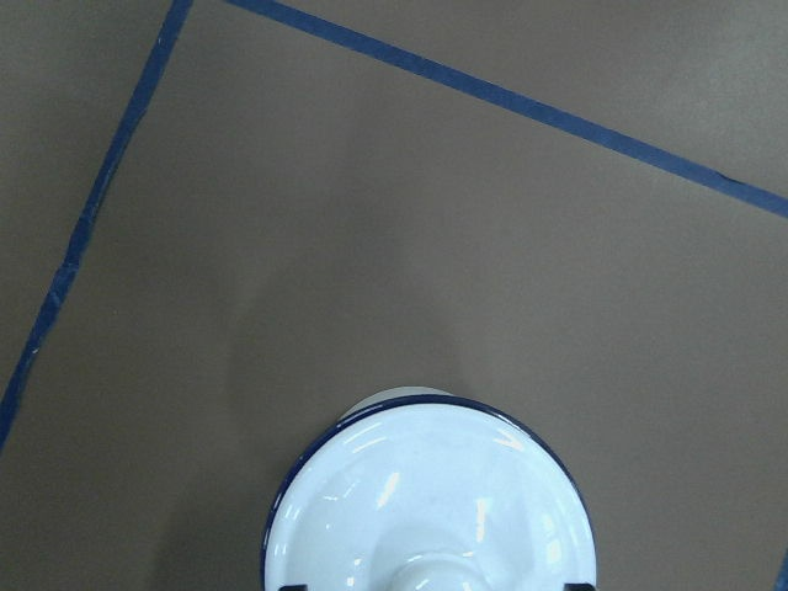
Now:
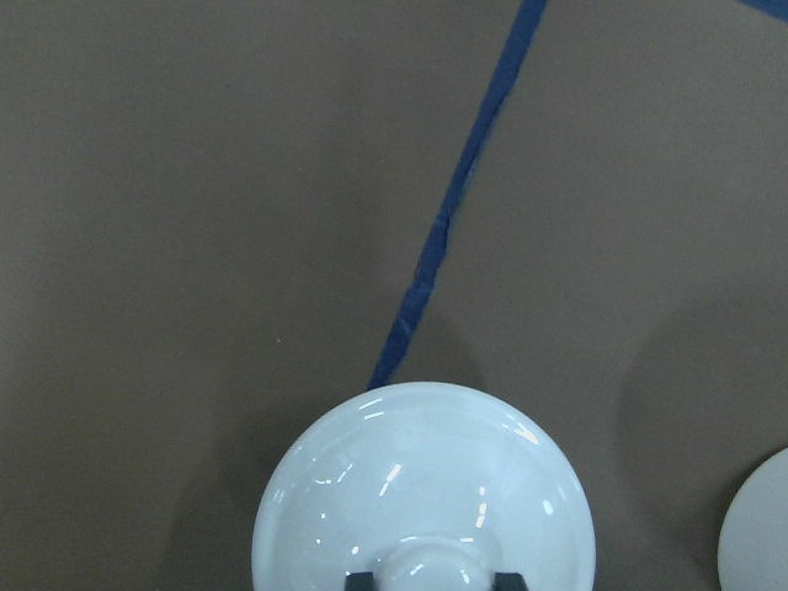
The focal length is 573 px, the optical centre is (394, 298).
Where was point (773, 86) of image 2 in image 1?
[359, 105]
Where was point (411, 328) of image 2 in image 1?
[60, 298]
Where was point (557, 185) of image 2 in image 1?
[180, 184]
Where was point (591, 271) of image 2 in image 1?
[208, 252]
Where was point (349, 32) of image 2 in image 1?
[20, 71]
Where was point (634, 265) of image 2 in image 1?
[244, 247]
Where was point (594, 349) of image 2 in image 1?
[210, 315]
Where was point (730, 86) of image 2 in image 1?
[323, 106]
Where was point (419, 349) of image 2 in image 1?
[65, 314]
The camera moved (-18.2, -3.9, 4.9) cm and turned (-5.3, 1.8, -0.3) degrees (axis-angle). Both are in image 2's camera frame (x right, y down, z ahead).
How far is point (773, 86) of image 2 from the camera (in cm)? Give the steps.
Same point in image 1: (359, 105)
Lens distortion: small
Corrected for the turn = (359, 105) rotated by (5.3, -1.8, 0.3) degrees = (340, 43)
Shift in x = 340 - 773 = -433 px
Pixels from centre = 340 - 394 = -54 px
Depth = (focal length × move right - pixels from centre × move ahead) / shift = (573 × (-18.2) - (-54) × 4.9) / (-433) = (-10428.6 - (-264.6)) / (-433) = -10164 / (-433) = 23.5 cm
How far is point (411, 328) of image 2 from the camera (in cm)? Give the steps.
Same point in image 1: (60, 298)
Lens distortion: small
Corrected for the turn = (60, 298) rotated by (5.3, -1.8, 0.3) degrees = (34, 242)
Shift in x = 34 - 411 = -377 px
Pixels from centre = 34 - 394 = -360 px
Depth = (focal length × move right - pixels from centre × move ahead) / shift = (573 × (-18.2) - (-360) × 4.9) / (-377) = (-10428.6 - (-1764)) / (-377) = -8664.6 / (-377) = 23.0 cm
